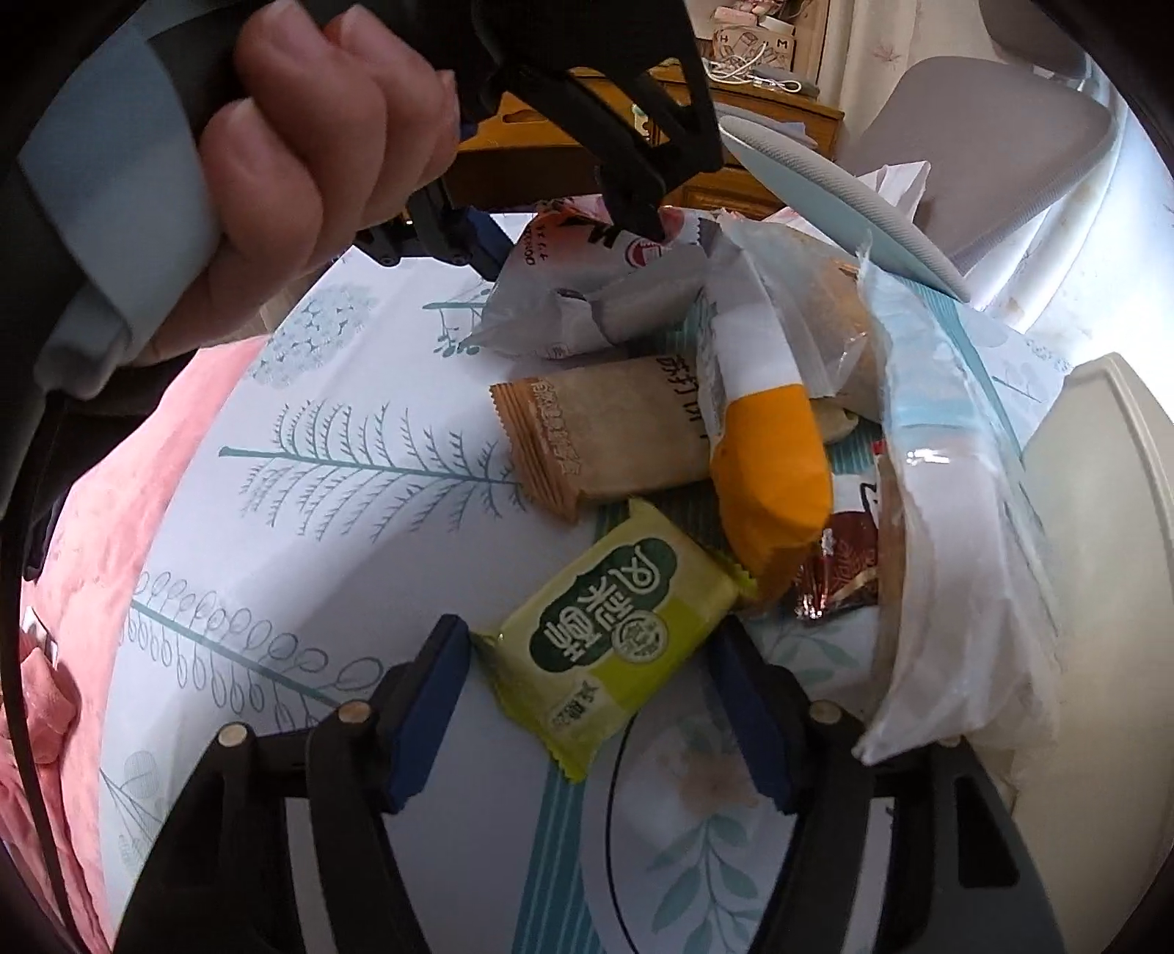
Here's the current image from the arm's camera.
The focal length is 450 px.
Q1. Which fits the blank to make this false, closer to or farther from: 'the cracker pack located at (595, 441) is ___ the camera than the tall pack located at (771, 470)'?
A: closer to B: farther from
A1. A

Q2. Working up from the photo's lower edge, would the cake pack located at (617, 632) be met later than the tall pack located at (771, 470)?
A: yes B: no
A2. B

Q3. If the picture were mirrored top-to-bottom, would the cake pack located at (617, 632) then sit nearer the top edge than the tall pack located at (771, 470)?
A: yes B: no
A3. A

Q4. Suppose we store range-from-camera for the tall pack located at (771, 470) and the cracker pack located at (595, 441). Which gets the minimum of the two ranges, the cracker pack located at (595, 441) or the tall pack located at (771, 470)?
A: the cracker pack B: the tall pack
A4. B

